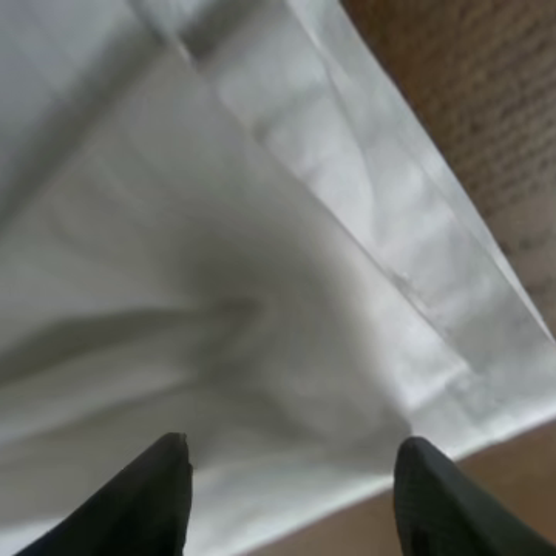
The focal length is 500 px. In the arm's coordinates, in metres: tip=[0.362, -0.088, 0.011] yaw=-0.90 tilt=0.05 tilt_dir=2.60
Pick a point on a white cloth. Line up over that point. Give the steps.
White cloth: at (240, 286)
Where the gripper would land: (296, 392)
Offset right in the image ≈ -0.012 m
Offset up in the image ≈ 0.027 m
Image right, in the arm's axes = (cos(yaw), sin(yaw)) = (cos(-0.90), sin(-0.90)) = (0.622, -0.783)
Image up, in the arm's axes = (-sin(yaw), cos(yaw)) = (0.783, 0.622)
Move = offset right × image right + offset up × image up = -0.012 × (0.622, -0.783) + 0.027 × (0.783, 0.622) = (0.014, 0.026) m
Target = tip + move = (0.362, -0.088) + (0.014, 0.026) = (0.376, -0.062) m
Length of the move = √(0.014² + 0.026²) = 0.030 m
Lined up to begin with (within 0.02 m)? 0.030 ≥ 0.02, so no
